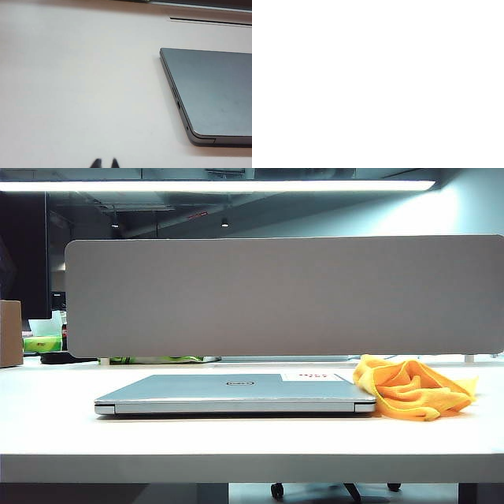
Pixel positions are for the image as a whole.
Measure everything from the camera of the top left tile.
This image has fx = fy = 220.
Fingertips to the closed silver-grey laptop at pixel column 222, row 94: how far?
=> ~28.3 centimetres
